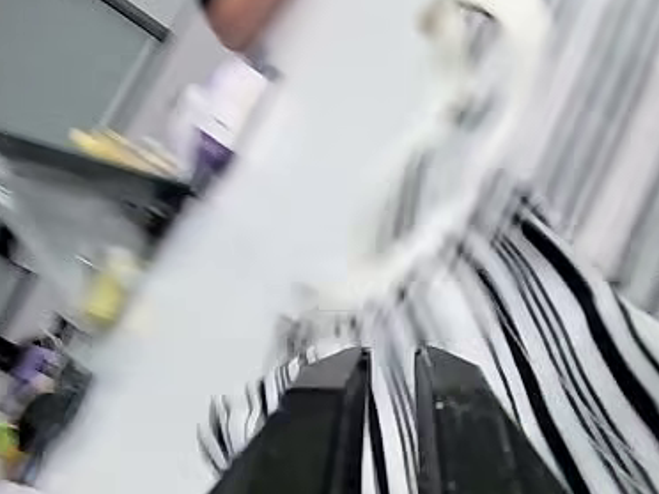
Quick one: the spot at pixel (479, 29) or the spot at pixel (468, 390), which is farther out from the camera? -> the spot at pixel (479, 29)
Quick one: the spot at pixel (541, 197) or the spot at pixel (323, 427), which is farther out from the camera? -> the spot at pixel (541, 197)
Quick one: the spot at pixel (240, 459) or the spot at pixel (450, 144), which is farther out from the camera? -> the spot at pixel (450, 144)
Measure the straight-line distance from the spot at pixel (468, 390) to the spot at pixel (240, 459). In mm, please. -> 33 mm
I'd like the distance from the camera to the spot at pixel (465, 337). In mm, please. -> 151 mm
